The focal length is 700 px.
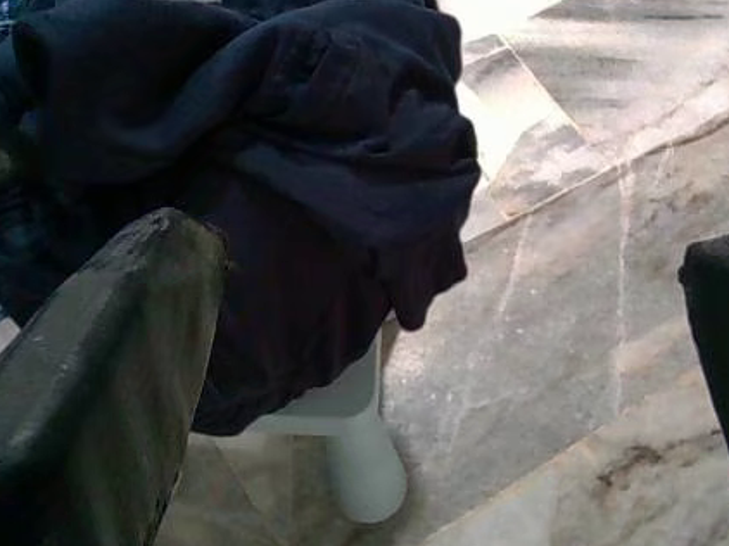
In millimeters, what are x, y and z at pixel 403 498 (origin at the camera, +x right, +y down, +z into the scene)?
(44, 252, 812)

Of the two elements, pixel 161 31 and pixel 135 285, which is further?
pixel 161 31

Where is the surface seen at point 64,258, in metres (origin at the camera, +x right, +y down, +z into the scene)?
(-0.120, -0.006, 0.289)

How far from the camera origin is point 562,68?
1163 millimetres

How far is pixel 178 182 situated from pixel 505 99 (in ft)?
3.033

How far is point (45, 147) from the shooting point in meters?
0.271

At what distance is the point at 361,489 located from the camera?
2.490 feet

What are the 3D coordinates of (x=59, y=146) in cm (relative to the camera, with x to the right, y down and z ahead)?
(-11.5, -4.8, 26.8)

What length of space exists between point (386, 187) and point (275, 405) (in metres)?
0.135

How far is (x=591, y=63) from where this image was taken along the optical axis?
45.98 inches

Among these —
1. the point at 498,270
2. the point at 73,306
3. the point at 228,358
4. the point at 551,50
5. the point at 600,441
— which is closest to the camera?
the point at 73,306

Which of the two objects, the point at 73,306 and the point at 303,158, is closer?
the point at 73,306

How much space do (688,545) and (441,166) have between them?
653 mm

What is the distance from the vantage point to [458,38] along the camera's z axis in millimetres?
404

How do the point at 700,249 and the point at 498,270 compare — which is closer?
the point at 700,249

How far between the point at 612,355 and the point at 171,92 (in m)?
0.750

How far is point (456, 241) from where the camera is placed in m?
0.365

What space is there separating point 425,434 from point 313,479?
14.0 centimetres

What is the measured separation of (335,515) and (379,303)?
0.533 metres

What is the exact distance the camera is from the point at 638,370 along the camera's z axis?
0.886 m

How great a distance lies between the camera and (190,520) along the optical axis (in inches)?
32.36

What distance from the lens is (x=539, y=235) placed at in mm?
992

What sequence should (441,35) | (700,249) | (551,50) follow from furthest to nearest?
(551,50) > (441,35) > (700,249)
